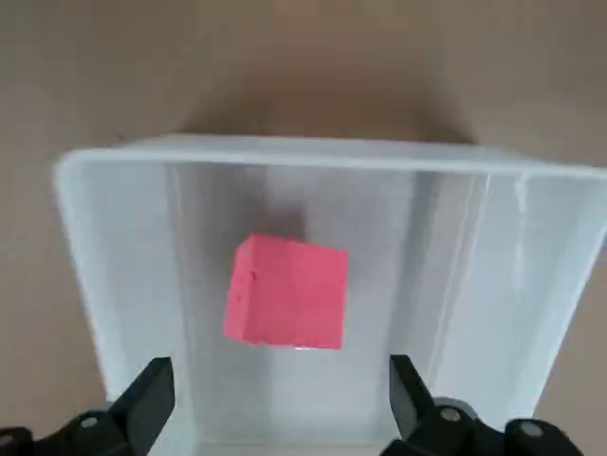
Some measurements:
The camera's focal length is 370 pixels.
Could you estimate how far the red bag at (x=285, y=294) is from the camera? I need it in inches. The camera is 8.8 in from the red bag at (x=285, y=294).
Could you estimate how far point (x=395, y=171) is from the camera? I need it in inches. The camera is 10.1 in from point (x=395, y=171).
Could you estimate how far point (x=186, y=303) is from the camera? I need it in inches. The camera is 11.4 in from point (x=186, y=303).
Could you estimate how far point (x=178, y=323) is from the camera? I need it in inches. The camera is 10.9 in from point (x=178, y=323).
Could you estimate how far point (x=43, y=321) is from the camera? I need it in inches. The camera is 12.0 in from point (x=43, y=321).
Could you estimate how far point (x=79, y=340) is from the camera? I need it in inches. The camera is 12.3 in from point (x=79, y=340).
